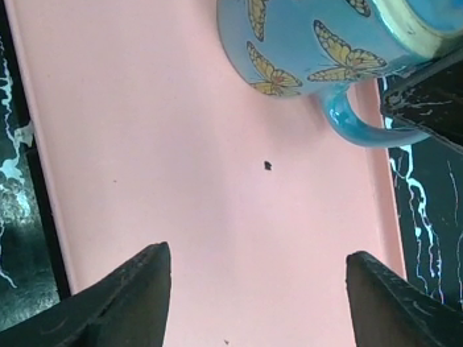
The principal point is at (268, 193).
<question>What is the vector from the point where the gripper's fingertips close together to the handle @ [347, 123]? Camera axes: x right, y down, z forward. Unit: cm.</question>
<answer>4.8, -6.0, 14.8</answer>
